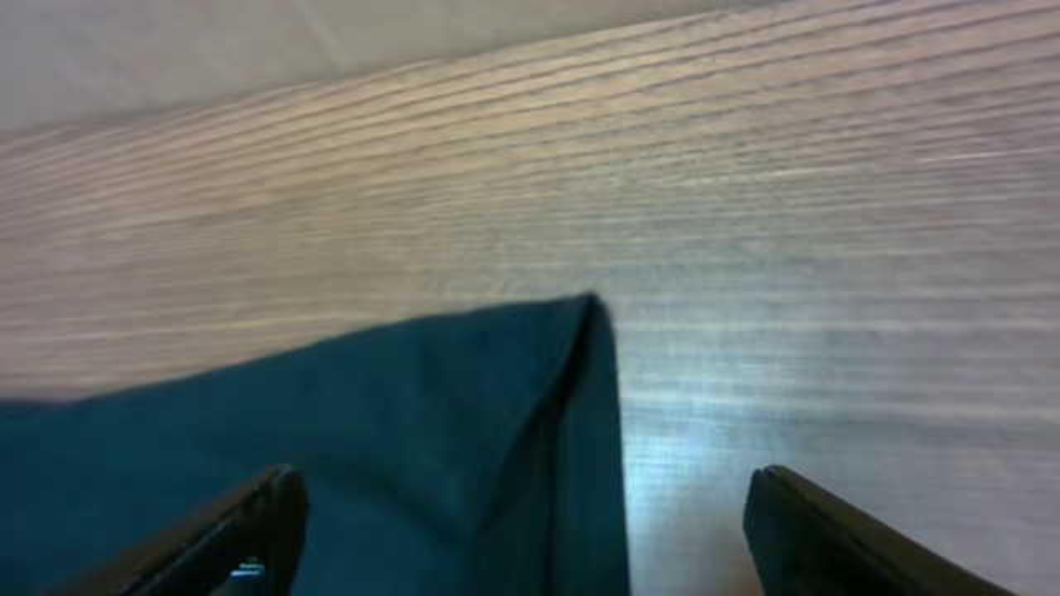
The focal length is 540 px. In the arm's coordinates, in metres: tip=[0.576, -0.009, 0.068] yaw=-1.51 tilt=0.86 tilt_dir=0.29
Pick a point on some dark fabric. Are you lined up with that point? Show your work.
Dark fabric: pixel (439, 416)
Going straight down, the gripper lands at: (589, 506)
Offset right in the picture ~ -0.052 m
Offset up in the picture ~ 0.029 m
Picture right, in the arm's axes = (cos(yaw), sin(yaw)) = (cos(-1.51), sin(-1.51)) = (0.061, -0.998)
Picture up, in the arm's axes = (-sin(yaw), cos(yaw)) = (0.998, 0.061)
Move = offset right * picture right + offset up * picture up = -0.052 * (0.061, -0.998) + 0.029 * (0.998, 0.061) = (0.026, 0.054) m
Goal = tip + move = (0.576, -0.009) + (0.026, 0.054) = (0.602, 0.045) m
Distance to move = sqrt(0.026**2 + 0.054**2) = 0.060 m
Lined up (within 0.02 m)? 0.060 >= 0.02, so no
